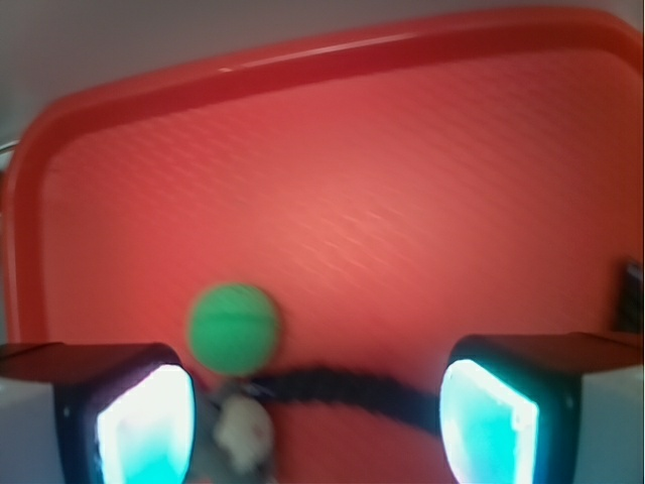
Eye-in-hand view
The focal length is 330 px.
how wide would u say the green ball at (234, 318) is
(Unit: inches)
1.5 inches

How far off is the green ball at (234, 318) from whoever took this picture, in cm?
13.5 centimetres

